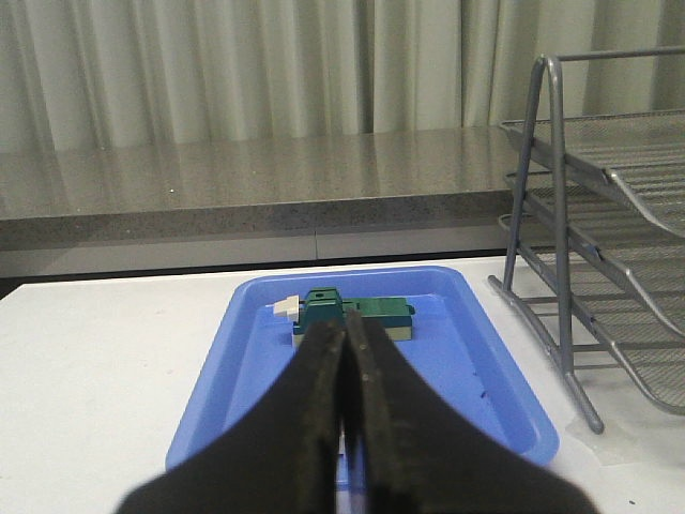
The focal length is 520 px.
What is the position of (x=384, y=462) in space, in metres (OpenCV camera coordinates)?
(0.005, 0.029, 0.067)

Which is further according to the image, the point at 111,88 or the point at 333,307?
the point at 111,88

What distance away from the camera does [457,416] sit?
0.08m

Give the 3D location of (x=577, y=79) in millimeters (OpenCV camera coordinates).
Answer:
(532, -349, 1203)

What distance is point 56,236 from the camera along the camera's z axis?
71.9 cm

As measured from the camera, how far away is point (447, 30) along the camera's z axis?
1.16m

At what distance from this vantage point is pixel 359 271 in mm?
634

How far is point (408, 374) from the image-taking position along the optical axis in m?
0.09

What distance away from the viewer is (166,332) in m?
0.58

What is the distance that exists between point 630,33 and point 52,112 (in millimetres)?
1313

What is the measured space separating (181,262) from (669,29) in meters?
1.16

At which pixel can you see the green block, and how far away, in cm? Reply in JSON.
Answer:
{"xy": [383, 307], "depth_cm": 54.0}

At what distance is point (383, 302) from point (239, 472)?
1.615ft

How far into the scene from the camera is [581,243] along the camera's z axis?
1.364ft

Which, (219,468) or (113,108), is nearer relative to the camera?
(219,468)

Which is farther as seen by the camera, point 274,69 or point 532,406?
point 274,69

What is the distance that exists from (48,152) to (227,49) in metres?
0.48

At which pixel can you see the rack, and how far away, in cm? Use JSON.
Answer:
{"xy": [599, 246], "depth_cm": 38.8}

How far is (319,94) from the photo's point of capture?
123.9 cm
